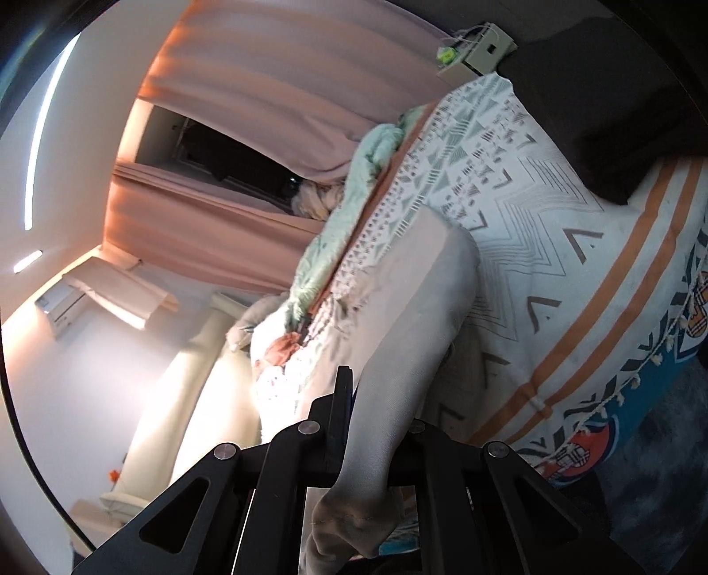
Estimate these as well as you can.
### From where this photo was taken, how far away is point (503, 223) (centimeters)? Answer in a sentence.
Point (503, 223) sits about 31 centimetres away.

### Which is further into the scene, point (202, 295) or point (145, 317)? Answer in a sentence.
Point (202, 295) is the farther one.

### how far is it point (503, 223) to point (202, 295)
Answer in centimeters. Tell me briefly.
Roughly 227 centimetres in a straight line.

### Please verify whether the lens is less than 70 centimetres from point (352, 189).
Nope.

